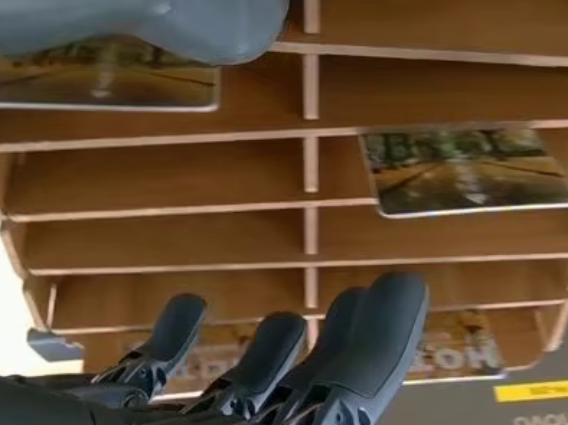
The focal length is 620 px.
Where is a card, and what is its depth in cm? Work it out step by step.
Pixel: (472, 172)
Endpoints: (371, 177), (561, 165)
Apparent size = sqrt((561 - 371)^2 + (177 - 165)^2) = 190 px
Physical size: about 5.5 cm
Distance = focal length * physical size / apparent size = 620 * 5.5 / 190 = 17.9 cm
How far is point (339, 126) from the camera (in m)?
0.185
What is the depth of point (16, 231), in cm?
20.7
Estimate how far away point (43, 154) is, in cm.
20.9
